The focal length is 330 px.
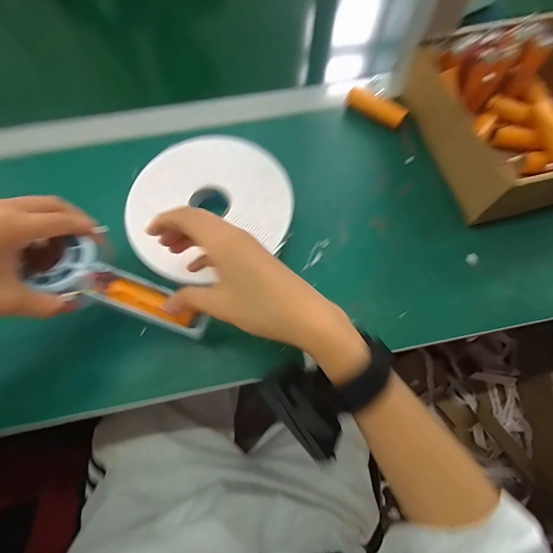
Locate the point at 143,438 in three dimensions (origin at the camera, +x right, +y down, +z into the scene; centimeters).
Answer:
(-16.9, 20.6, 42.3)

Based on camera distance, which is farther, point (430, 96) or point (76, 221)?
point (430, 96)

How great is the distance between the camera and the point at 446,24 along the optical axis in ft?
1.10

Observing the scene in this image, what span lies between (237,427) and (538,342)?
0.67 meters

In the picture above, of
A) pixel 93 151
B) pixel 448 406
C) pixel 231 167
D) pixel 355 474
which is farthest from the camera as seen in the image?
pixel 448 406

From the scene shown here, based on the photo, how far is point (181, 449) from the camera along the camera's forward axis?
0.41 meters

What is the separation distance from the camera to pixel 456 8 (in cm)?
32.5

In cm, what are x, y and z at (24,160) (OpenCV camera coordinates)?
(-28.9, -13.3, 38.2)

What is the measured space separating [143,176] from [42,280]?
157 mm

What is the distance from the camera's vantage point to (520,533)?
204 millimetres

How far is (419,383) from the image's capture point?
73.5 cm

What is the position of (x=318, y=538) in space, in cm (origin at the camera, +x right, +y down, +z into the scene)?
(4.7, 29.8, 37.8)

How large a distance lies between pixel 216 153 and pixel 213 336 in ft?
0.63

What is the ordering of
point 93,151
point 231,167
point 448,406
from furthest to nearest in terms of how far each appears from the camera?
1. point 448,406
2. point 93,151
3. point 231,167

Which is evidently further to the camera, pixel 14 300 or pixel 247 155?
pixel 247 155

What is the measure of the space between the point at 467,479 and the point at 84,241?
12.30 inches

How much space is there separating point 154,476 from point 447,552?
0.32 meters

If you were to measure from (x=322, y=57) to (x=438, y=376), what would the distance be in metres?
0.74

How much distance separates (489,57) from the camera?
0.34 metres

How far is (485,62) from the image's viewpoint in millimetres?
341

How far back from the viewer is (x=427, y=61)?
0.35 meters

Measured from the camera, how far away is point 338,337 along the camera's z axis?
20.7cm

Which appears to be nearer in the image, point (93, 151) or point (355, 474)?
point (93, 151)
